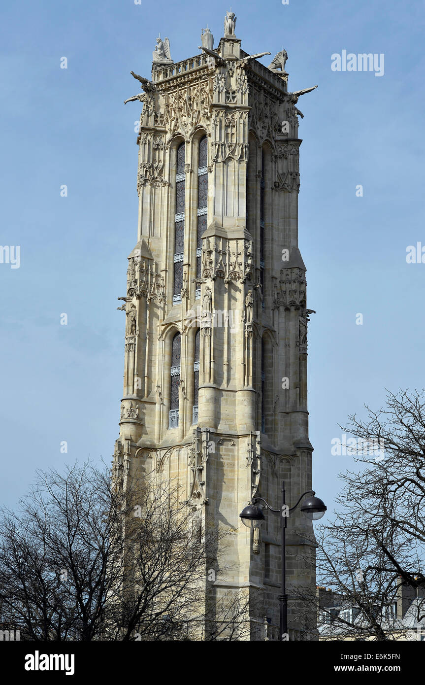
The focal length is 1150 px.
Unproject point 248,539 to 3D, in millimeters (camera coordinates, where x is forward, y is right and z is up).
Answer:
(46469, 1451, -7943)

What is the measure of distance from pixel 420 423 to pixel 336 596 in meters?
4.90

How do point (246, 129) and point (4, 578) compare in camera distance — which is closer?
point (4, 578)

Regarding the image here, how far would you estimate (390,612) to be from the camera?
22.9 m

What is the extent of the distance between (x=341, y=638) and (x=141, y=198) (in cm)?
3274

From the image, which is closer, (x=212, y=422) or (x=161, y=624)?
(x=161, y=624)

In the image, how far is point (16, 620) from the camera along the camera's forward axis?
1175 inches

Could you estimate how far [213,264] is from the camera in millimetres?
49625

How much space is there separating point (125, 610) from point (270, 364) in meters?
25.1

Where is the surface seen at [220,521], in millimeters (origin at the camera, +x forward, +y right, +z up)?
(46594, 339, -7247)

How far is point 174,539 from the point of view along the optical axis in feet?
106

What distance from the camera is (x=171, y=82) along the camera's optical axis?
5541 cm

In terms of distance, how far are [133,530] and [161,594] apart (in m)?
6.06

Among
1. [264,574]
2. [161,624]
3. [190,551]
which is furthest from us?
[264,574]

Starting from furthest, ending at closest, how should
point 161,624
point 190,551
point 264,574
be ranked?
point 264,574 > point 190,551 > point 161,624

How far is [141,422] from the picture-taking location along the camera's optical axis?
5144 cm

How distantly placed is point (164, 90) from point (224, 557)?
75.9ft

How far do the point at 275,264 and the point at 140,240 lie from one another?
6449 millimetres

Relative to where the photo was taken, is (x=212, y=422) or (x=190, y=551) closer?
(x=190, y=551)

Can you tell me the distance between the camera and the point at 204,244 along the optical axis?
50.3 metres

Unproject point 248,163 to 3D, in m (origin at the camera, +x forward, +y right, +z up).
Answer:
(54.06, 1.69, 8.39)

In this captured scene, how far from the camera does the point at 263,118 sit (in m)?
54.6
